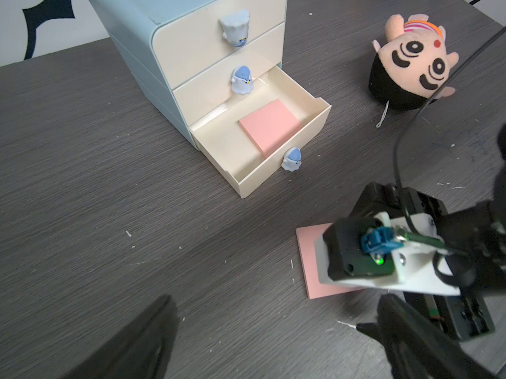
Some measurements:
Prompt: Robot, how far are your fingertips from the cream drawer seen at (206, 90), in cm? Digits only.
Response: 22.9

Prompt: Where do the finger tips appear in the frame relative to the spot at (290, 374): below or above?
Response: Above.

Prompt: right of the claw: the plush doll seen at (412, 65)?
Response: Yes.

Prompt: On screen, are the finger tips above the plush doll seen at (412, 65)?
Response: No.

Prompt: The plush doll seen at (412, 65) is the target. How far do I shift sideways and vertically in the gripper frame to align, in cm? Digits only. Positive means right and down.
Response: (19.7, -9.3)

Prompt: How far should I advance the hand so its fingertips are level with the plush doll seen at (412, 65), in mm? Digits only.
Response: 281

